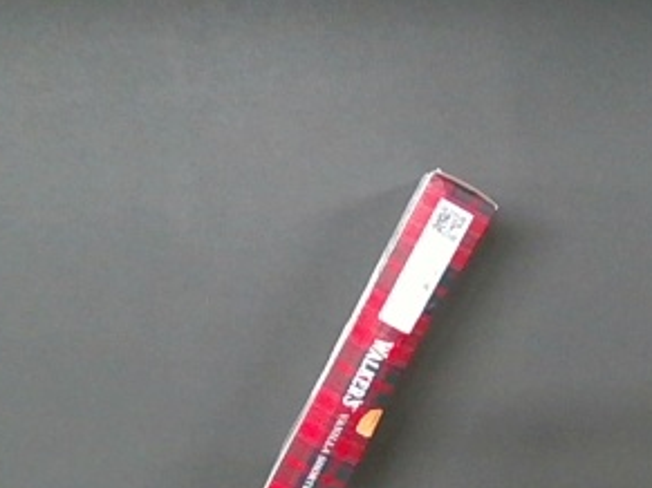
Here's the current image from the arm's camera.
(1) How far away from the viewer does the spot at pixel x=509, y=200 sit? I need it in cm.
Solution: 54.3 centimeters
(2) How far away from the viewer does the spot at pixel x=617, y=430 sit? I need it in cm.
Solution: 54.1 centimeters
(3) How far away from the viewer does the spot at pixel x=81, y=32 sit? I need it in cm.
Solution: 56.2 centimeters
(4) How far away from the viewer does the spot at pixel x=532, y=101 sit? I need it in cm.
Solution: 54.1 centimeters
(5) How far away from the viewer does the spot at pixel x=364, y=442 sit? I need it in cm.
Solution: 48.0 centimeters
(6) How far away from the viewer does the spot at pixel x=494, y=231 sit? I need it in cm.
Solution: 54.2 centimeters
(7) Roughly how far is the spot at pixel x=364, y=442 from the spot at pixel x=81, y=32 in the actual scene? I need it in cm.
Solution: 30.2 centimeters
(8) If I'm looking through this camera, how far away is the spot at pixel x=79, y=352? I need it in cm.
Solution: 56.6 centimeters
